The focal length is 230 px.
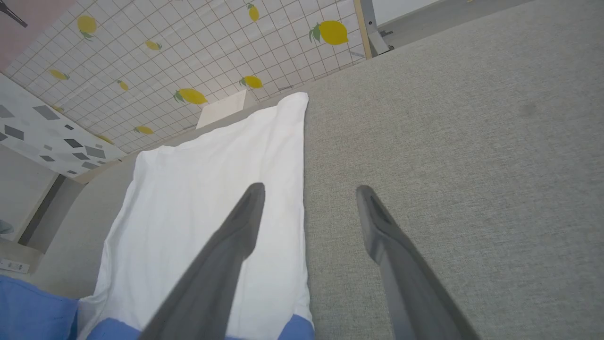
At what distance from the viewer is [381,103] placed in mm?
267

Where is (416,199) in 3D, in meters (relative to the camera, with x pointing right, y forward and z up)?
(0.092, 0.187, -0.025)

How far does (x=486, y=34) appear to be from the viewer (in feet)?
0.879

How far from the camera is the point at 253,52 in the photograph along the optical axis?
31.56 inches

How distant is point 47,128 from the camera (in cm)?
104.9

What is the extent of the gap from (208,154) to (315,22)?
60.4 centimetres

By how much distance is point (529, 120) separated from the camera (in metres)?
0.186

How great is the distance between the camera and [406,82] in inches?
10.71

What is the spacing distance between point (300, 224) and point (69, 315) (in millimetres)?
288

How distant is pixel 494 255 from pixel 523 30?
0.262m

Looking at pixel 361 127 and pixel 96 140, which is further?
pixel 96 140

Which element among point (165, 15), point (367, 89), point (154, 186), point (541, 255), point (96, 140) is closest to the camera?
point (541, 255)

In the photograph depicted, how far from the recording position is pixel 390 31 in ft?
3.106

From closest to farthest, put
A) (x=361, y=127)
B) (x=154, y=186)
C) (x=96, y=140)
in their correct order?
(x=361, y=127) < (x=154, y=186) < (x=96, y=140)

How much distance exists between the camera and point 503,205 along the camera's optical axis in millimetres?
161

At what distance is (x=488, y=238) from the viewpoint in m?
0.155

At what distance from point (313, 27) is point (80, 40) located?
783 millimetres

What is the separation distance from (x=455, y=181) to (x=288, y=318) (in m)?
0.166

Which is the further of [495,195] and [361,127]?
[361,127]

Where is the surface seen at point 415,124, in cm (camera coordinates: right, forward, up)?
(11.1, 22.9, 4.4)

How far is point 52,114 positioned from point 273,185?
4.374 feet

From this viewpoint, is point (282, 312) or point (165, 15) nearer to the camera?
point (282, 312)

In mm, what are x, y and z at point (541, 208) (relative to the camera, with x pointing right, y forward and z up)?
(161, 151, -26)
